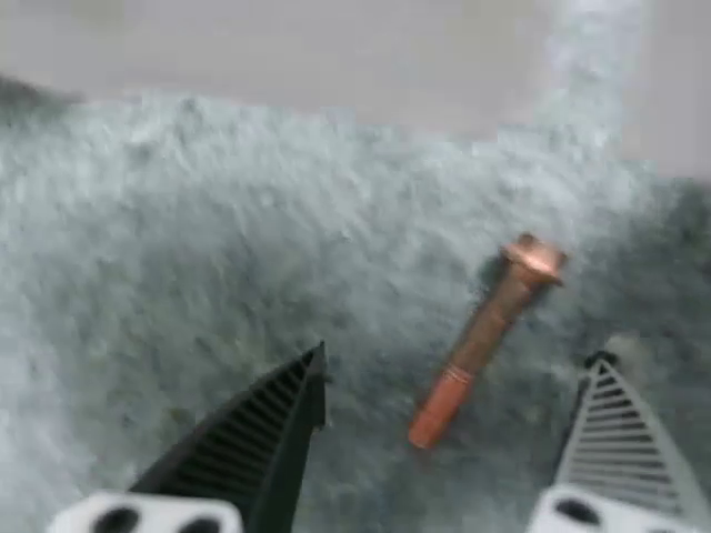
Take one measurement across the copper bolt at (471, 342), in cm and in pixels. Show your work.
Real size ≈ 6.7 cm
Opposite edges: (413, 417), (549, 244)
Size in the image = √((549 - 413)² + (417 - 244)²) = 220 px
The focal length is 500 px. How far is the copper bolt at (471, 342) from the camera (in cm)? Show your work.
Depth = focal length × real size / size in the image = 500 × 6.7 / 220 = 15.2 cm
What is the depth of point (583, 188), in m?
0.142
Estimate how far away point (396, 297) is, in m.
0.157
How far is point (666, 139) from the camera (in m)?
0.135
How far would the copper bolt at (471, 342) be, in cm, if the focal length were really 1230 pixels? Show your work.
Depth = focal length × real size / size in the image = 1230 × 6.7 / 220 = 37.5 cm
